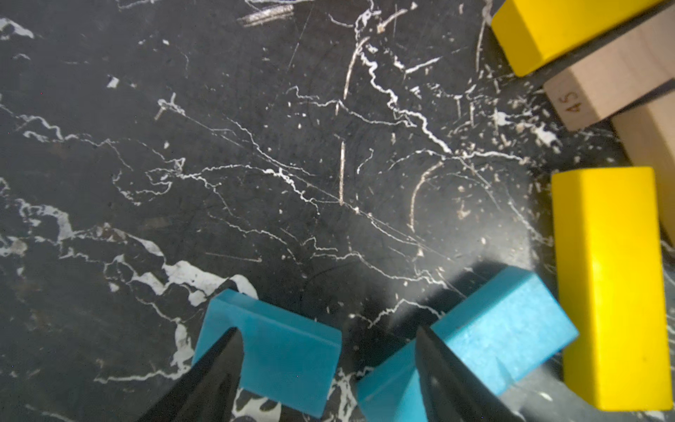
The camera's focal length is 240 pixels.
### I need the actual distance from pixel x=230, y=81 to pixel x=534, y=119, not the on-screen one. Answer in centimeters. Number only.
14.9

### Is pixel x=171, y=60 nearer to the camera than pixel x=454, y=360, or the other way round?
pixel x=454, y=360

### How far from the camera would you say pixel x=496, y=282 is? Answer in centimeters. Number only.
10.4

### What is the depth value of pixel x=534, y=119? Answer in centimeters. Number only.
11.3

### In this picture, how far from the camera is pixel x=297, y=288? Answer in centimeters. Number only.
11.4

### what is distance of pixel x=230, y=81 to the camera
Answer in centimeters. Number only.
12.0

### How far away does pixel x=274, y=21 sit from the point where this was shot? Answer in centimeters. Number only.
12.0

